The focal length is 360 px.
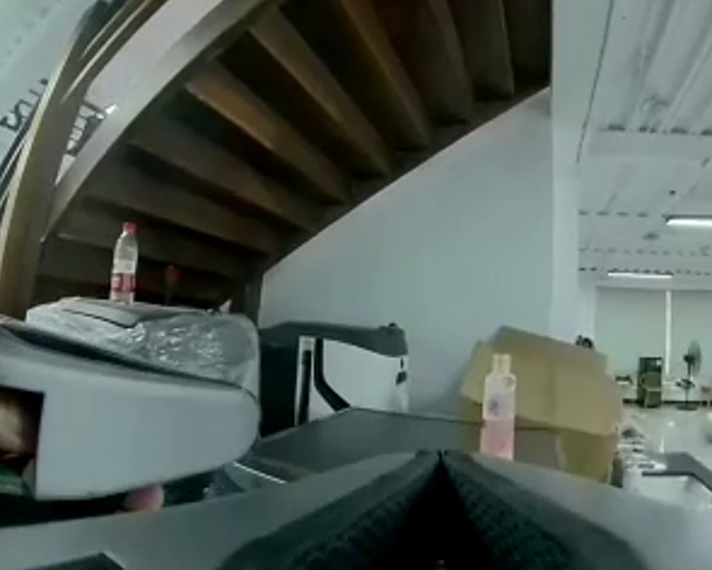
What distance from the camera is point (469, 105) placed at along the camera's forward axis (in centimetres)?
172.0

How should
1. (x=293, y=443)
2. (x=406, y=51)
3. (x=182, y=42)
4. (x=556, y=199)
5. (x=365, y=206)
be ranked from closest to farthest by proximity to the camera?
1. (x=293, y=443)
2. (x=182, y=42)
3. (x=406, y=51)
4. (x=556, y=199)
5. (x=365, y=206)

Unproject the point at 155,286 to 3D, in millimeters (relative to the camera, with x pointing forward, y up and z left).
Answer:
(1897, -10, 1063)

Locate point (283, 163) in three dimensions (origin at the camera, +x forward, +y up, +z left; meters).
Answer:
(1.614, 0.540, 0.335)

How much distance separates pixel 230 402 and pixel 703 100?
2804mm

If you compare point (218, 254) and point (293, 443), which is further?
point (218, 254)

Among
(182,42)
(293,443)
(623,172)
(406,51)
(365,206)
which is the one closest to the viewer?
(293,443)

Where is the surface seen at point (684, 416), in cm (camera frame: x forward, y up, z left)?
(383.0, -203.2, -468.7)

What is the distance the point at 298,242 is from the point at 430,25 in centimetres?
141.2

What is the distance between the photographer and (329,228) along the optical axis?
7.186 feet

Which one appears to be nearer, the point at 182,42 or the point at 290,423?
the point at 182,42

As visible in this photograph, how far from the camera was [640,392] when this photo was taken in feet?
13.425

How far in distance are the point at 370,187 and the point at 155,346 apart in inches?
59.68

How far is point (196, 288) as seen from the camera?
7.160ft

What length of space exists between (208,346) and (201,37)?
0.915m

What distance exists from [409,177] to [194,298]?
56.90 inches

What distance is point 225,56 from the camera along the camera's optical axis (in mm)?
1150

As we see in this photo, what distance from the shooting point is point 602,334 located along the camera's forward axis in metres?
4.390

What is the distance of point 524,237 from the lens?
1763 mm

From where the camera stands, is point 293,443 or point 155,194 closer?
point 293,443

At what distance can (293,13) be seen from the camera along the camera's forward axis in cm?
109.7

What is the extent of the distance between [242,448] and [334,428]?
0.796 metres

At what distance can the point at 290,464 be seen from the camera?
61.6cm
